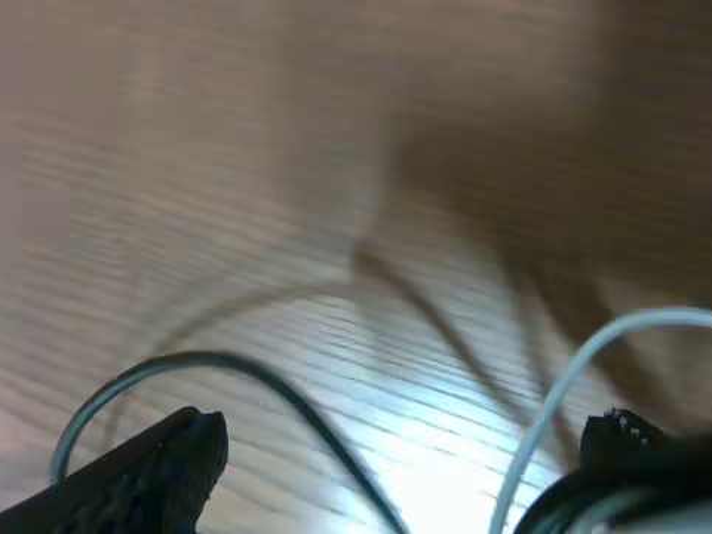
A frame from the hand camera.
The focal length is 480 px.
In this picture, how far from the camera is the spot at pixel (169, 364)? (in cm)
16.9
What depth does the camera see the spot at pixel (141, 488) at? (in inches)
3.0
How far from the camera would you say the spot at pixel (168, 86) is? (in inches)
6.2
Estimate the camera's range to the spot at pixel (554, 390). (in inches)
5.3
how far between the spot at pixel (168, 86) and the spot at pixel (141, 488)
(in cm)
12.3
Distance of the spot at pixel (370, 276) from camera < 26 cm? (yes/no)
Yes
